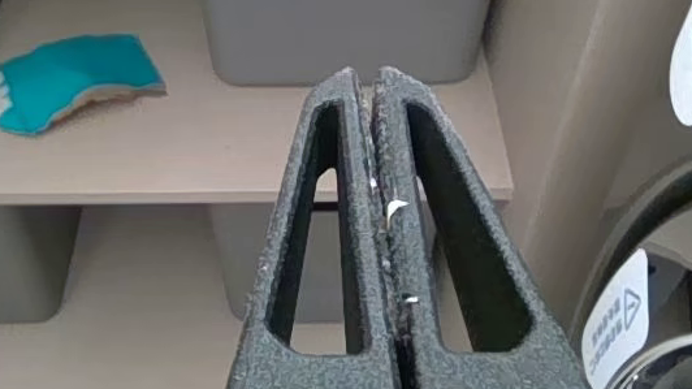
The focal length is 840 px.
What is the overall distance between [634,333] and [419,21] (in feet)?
1.11

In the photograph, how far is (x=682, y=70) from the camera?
370 mm

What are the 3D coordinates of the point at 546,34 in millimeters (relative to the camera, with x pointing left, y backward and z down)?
(-135, -570, -109)

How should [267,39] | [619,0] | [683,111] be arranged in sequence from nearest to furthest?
1. [683,111]
2. [619,0]
3. [267,39]

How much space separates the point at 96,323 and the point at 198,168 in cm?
45.1

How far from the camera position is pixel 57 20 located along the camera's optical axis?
0.79 m

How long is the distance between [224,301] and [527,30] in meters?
0.60

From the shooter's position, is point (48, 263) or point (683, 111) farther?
point (48, 263)

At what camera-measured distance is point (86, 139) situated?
70.6cm

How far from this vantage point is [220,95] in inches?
29.12

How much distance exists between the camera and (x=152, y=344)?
1.04 meters

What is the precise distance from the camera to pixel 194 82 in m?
0.75

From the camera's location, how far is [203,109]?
73.1 centimetres

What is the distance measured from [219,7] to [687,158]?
407mm

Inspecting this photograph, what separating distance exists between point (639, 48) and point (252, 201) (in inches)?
12.75

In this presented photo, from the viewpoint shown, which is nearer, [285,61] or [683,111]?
[683,111]

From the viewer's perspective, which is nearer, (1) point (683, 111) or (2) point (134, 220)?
(1) point (683, 111)

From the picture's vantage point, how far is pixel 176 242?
3.704 feet

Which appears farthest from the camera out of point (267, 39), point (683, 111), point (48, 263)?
point (48, 263)

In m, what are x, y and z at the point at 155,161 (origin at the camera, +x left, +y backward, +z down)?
(0.159, -0.693, -0.028)

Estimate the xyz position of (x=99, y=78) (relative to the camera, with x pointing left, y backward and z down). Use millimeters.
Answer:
(217, -722, -102)

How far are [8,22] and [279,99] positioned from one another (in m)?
0.28

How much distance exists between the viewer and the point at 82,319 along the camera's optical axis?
1.06 meters
